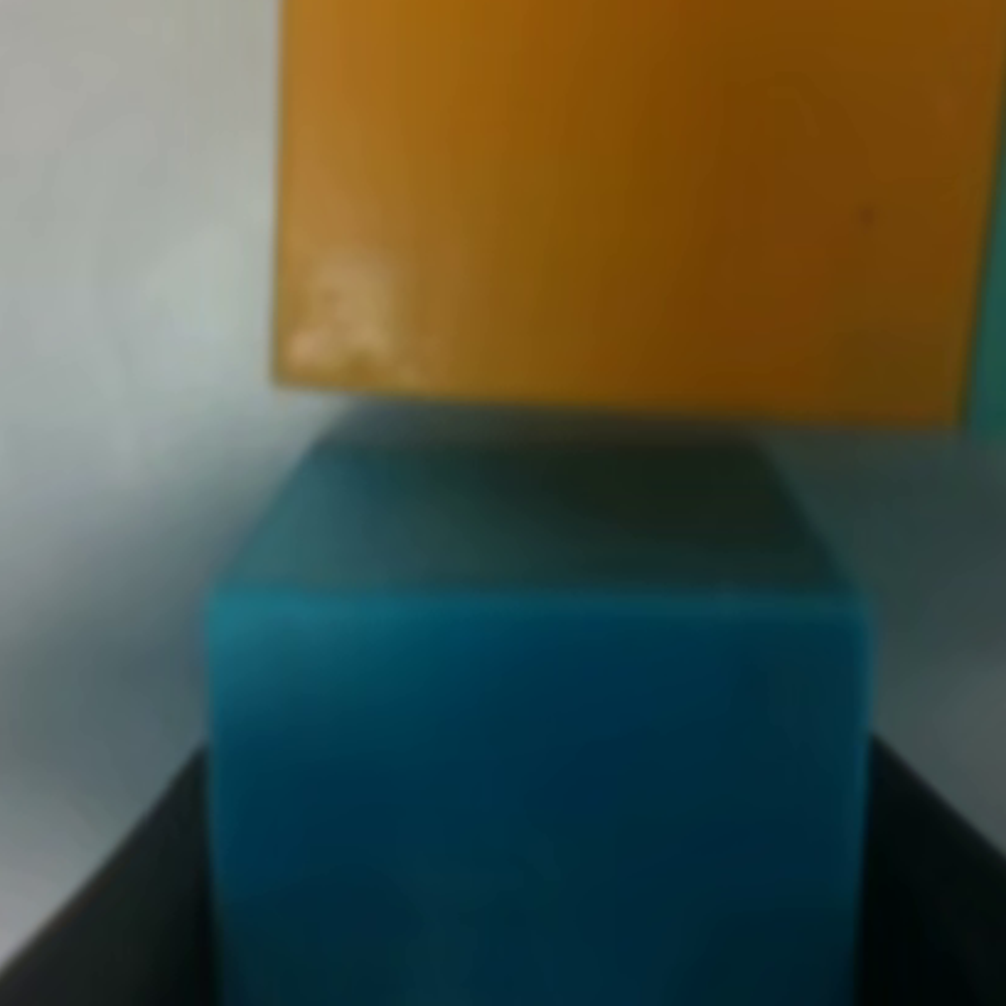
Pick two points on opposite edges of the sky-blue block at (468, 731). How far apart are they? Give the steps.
Physical size ≈ 4.2 cm
Opposite edges: (212, 731), (867, 731)
Size in pixels = 867 - 212 = 655 px
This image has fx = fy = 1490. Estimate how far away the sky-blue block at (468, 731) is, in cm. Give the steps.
Distance from the camera = focal length * physical size / size in pixels = 1490 * 4.2 / 655 = 9.6 cm
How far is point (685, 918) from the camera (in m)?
0.098
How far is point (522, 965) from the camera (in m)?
0.099
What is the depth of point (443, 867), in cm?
9.7
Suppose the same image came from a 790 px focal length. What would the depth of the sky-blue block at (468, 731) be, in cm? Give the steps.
Distance from the camera = focal length * physical size / size in pixels = 790 * 4.2 / 655 = 5.1 cm
